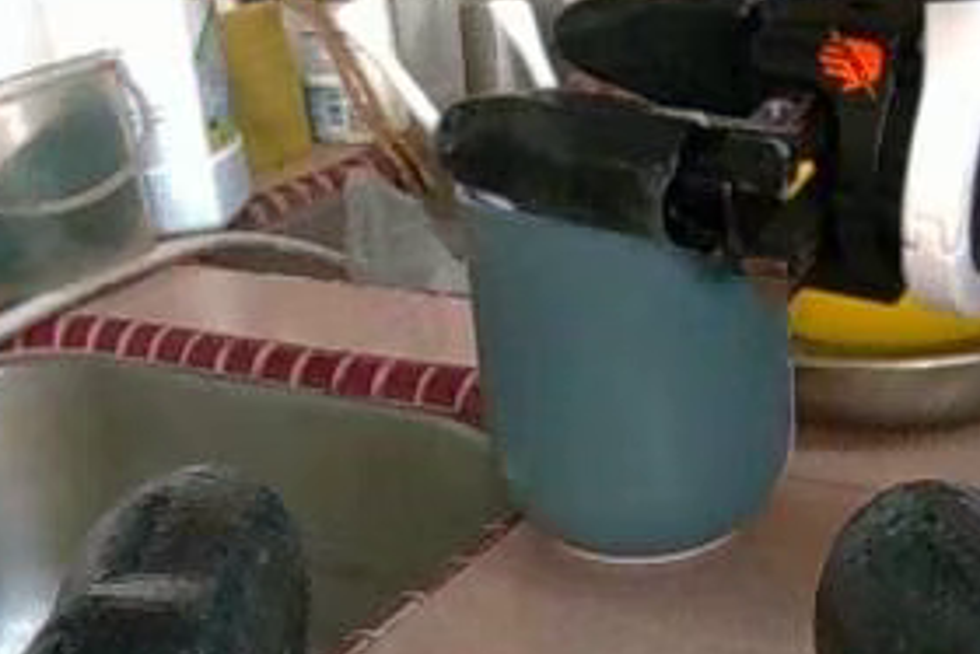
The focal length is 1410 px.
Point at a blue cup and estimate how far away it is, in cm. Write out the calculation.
Location: (635, 354)
Edges: (483, 386), (790, 358)
Size in pixels = sqrt((790 - 483)**2 + (386 - 358)**2) = 308 px
True size ~ 7.7 cm
Depth = focal length * true size / size in pixels = 1410 * 7.7 / 308 = 35.2 cm
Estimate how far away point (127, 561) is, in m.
0.085
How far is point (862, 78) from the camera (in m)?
0.262
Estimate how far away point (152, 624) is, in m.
0.075
